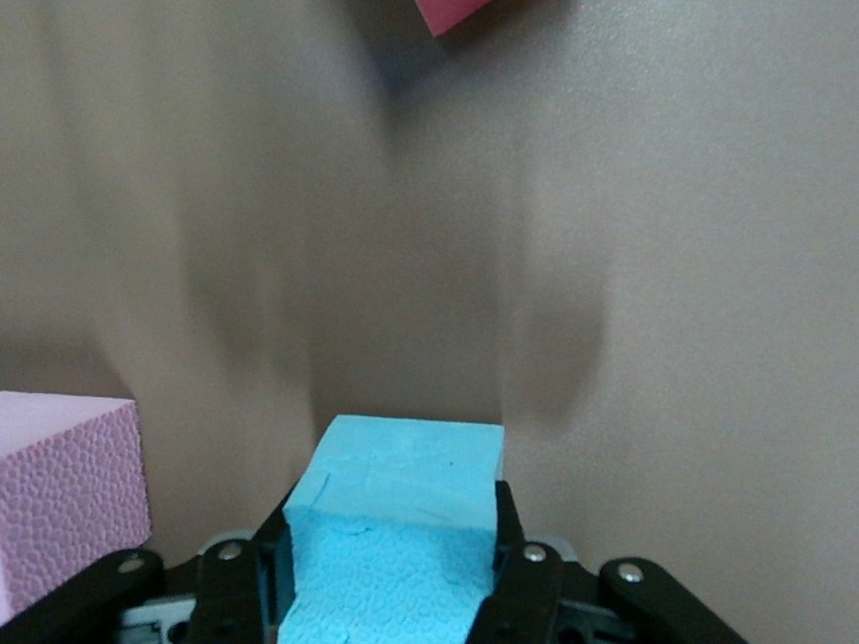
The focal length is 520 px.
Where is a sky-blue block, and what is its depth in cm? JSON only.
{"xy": [389, 510], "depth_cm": 13.1}
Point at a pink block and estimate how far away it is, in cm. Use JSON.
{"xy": [73, 486], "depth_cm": 17.3}
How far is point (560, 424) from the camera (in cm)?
17.8
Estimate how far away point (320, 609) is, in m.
0.132
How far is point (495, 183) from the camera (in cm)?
16.7
